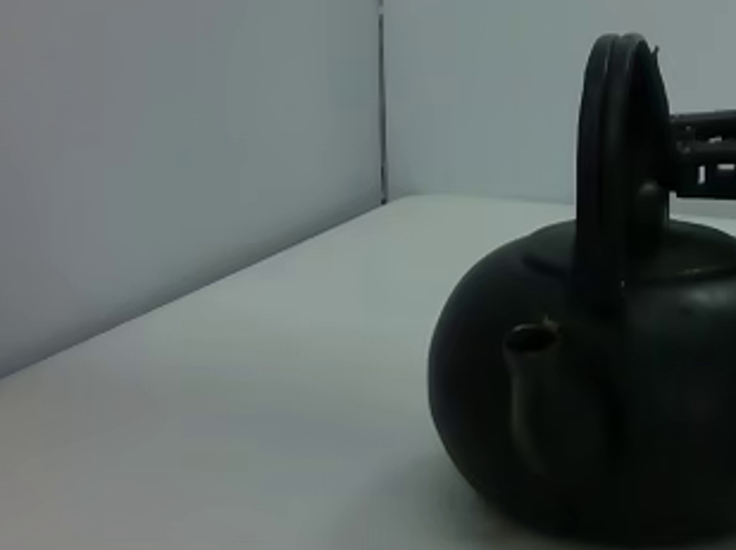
1. What distance is the point at x=191, y=217 from the camera at? Measure in millimeters. A rough figure will do. Leave out the unit.
759
2. quick q: the point at x=25, y=203 under 1000 millimetres from the cam?
yes
3. Depth reading at the point at x=298, y=182? Measure in millimeters. A rough figure will do. Leave out the unit.
856
